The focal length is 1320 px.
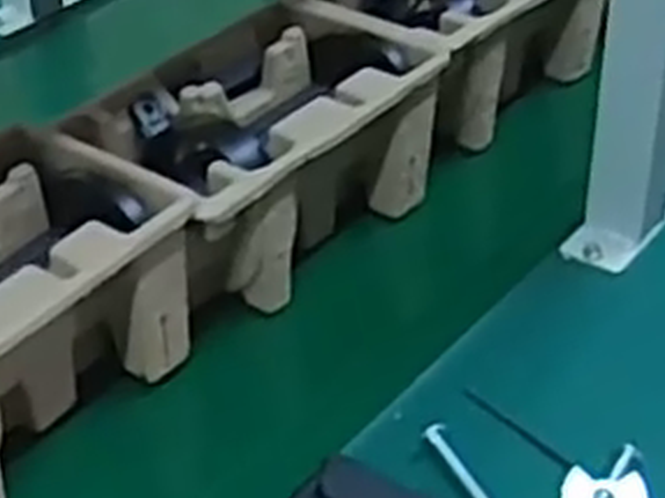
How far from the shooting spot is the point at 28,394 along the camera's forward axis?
689mm

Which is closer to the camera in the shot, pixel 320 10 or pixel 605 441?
pixel 605 441

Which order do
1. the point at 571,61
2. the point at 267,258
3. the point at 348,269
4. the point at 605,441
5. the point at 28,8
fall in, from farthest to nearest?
the point at 28,8
the point at 571,61
the point at 348,269
the point at 267,258
the point at 605,441

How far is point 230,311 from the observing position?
785 mm

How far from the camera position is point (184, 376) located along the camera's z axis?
2.458 ft

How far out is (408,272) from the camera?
2.961 ft

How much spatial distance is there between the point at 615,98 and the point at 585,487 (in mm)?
250

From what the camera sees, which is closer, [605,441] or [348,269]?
[605,441]

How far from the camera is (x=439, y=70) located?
2.699 feet

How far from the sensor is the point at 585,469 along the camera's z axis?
0.65 meters

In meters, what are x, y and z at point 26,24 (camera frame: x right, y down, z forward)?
(-0.258, -0.190, 1.096)

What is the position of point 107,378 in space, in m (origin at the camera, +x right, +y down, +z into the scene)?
(-0.125, 0.072, 0.732)

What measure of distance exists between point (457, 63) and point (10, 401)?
1.200 feet

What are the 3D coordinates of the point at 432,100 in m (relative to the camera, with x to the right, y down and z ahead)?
(0.063, -0.094, 0.840)

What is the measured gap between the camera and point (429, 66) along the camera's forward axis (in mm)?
821

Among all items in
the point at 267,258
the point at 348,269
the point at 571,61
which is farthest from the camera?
the point at 571,61

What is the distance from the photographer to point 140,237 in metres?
0.66

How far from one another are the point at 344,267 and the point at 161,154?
0.488 feet

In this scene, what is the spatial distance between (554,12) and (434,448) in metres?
0.43

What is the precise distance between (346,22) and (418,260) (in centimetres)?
17.0

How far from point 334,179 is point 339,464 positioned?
0.23 metres

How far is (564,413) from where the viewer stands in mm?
702
